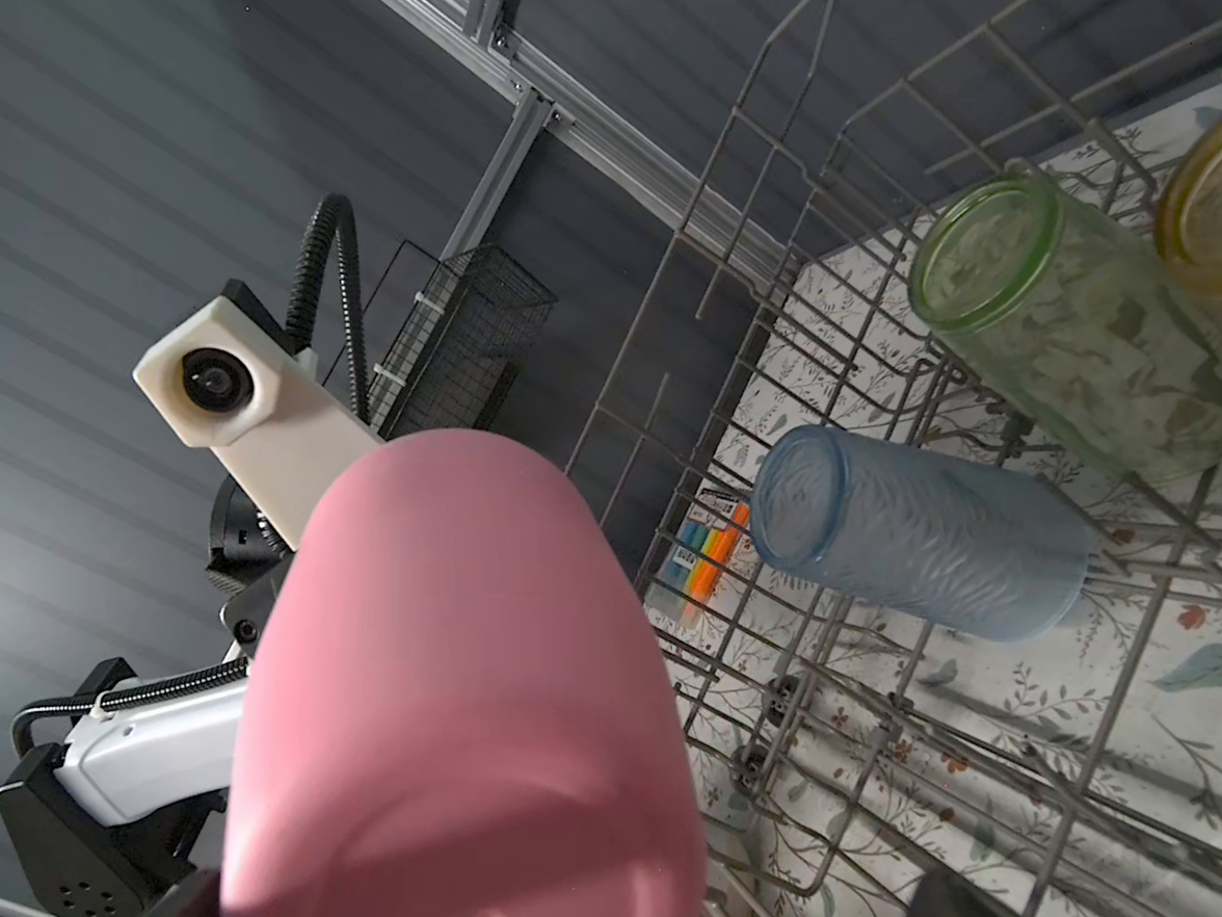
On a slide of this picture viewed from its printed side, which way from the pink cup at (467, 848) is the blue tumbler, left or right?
Right.
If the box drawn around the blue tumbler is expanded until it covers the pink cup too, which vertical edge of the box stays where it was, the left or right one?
Right.
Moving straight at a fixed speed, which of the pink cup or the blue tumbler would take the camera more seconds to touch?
The blue tumbler.
